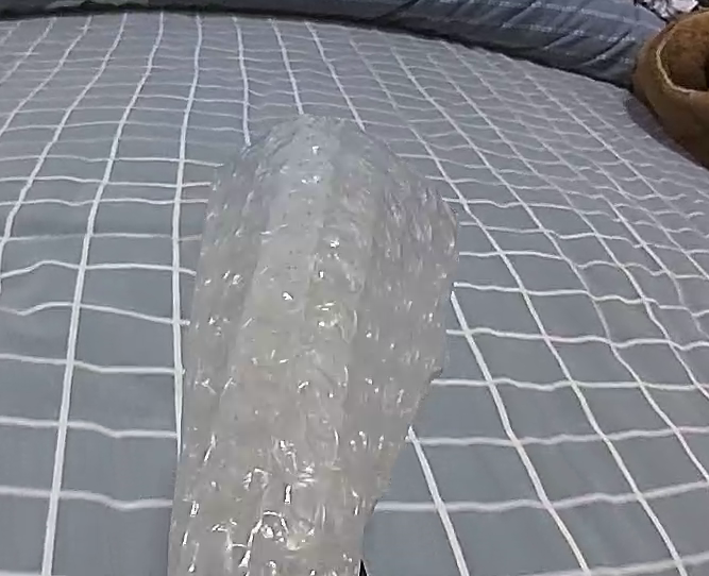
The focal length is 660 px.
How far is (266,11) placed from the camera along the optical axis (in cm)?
89.0

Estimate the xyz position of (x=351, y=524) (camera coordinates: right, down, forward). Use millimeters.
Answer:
(0, 36, 97)

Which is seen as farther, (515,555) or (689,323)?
(689,323)

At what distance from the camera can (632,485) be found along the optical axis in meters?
0.270

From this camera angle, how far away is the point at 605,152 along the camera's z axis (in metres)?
0.677

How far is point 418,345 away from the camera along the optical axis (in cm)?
12.7

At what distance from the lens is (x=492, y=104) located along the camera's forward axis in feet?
2.376

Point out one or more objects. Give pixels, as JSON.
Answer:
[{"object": "clear bubble wrap sheet", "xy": [305, 414]}]

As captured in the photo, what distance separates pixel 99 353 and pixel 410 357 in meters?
0.198

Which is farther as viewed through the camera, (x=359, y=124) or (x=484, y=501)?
(x=359, y=124)

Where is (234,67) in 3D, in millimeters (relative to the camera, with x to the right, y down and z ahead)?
(-121, -243, 675)

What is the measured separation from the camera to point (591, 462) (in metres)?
0.278

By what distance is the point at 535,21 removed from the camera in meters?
0.920

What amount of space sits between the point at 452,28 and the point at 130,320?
2.606 feet

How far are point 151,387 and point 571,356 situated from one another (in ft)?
0.721

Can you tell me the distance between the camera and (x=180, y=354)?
29.0cm

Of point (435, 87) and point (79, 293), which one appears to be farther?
point (435, 87)

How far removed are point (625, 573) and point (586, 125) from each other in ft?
2.076
